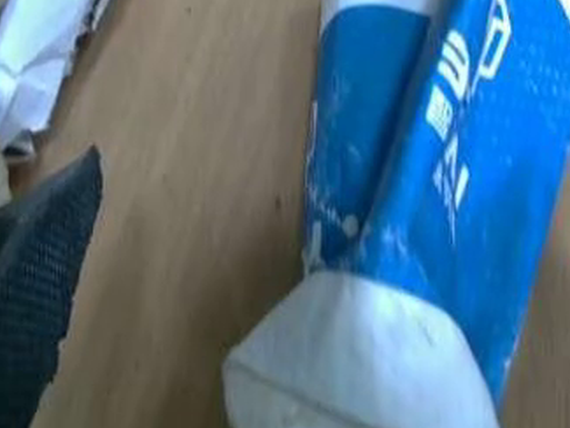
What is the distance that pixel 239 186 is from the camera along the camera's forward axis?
179 millimetres

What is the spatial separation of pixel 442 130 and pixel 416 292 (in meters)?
0.025

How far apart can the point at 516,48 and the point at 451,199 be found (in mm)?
37

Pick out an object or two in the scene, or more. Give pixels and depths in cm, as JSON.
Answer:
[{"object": "blue-and-white wrapper", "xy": [439, 248], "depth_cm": 10.7}]

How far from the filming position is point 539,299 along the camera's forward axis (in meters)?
0.150

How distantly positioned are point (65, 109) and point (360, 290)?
147 mm

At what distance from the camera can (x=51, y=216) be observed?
0.099 m

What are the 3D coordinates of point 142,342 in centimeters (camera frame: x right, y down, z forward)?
(-4.3, 2.8, 17.1)

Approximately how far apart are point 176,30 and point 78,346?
88 mm

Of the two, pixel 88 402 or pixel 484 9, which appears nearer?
pixel 484 9

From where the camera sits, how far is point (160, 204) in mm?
184

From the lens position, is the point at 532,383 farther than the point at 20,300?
Yes

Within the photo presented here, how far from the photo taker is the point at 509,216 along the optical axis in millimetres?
131

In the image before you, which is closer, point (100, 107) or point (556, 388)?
point (556, 388)

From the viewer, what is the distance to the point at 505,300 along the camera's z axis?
0.131 m

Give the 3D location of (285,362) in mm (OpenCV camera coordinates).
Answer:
(0, 19, 99)

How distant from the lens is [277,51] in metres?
0.190

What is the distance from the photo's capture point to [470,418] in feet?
0.312
